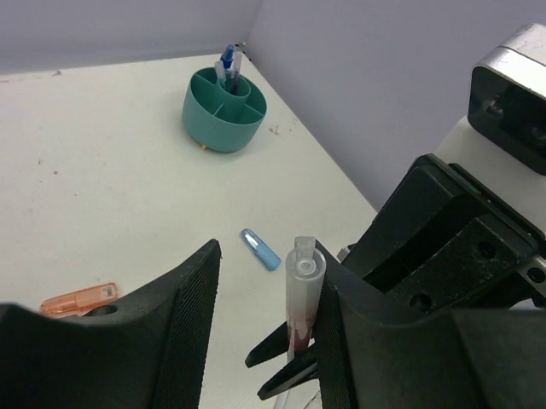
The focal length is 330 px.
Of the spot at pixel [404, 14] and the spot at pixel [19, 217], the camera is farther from the spot at pixel [404, 14].
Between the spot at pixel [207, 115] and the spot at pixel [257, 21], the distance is 46.1 centimetres.
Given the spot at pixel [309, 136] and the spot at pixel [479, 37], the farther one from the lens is the spot at pixel [309, 136].
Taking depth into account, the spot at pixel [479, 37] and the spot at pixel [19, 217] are 76.7 centimetres apart.
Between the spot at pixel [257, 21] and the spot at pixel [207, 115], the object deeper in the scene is the spot at pixel [257, 21].
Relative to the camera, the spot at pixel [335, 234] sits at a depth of 67.7 centimetres.
